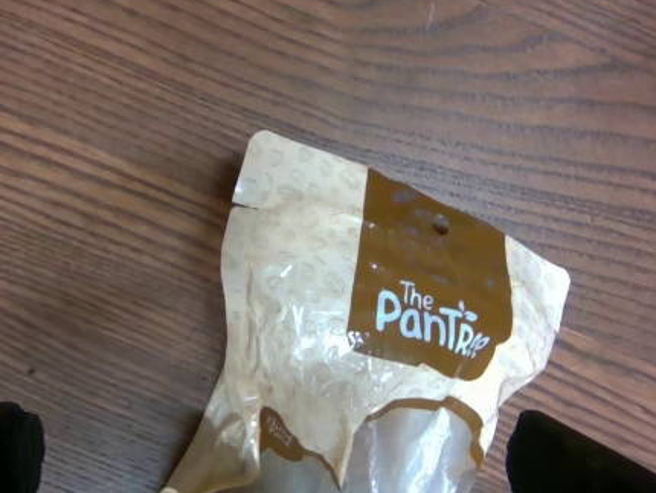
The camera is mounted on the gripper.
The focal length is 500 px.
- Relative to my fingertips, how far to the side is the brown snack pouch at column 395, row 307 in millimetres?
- right: 41 mm
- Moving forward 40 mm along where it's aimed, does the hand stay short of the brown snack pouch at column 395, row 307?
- yep
